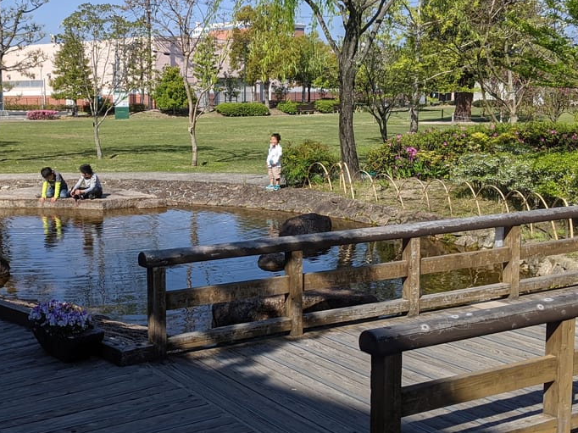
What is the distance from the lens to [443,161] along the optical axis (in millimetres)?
21082

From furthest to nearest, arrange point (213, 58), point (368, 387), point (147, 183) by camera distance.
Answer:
point (213, 58)
point (147, 183)
point (368, 387)

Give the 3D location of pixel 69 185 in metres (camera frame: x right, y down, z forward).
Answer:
(-6.31, -0.88, 23.36)

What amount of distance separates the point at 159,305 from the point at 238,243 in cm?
89

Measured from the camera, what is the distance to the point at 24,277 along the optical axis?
13.0 metres

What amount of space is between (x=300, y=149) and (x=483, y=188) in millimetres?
6000

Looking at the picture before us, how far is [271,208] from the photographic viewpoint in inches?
835

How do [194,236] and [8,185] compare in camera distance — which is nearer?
[194,236]

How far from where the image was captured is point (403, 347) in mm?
4194

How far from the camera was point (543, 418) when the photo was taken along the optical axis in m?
5.12

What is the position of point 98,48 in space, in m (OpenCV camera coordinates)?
(-8.68, -7.66, 37.22)

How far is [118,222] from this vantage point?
18.7m

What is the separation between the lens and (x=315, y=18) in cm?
2308

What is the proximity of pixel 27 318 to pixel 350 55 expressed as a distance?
16026 mm

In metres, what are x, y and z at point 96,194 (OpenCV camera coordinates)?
(-4.85, -0.56, 20.47)

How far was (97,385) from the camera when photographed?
6.32 m

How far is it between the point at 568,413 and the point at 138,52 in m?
34.7

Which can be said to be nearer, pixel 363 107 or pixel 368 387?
pixel 368 387

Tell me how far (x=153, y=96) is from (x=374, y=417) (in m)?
63.8

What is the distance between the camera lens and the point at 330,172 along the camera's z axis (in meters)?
23.3

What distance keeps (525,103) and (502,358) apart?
27589mm

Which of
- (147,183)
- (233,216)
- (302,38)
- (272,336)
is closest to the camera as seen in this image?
(272,336)

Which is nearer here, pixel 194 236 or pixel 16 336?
pixel 16 336
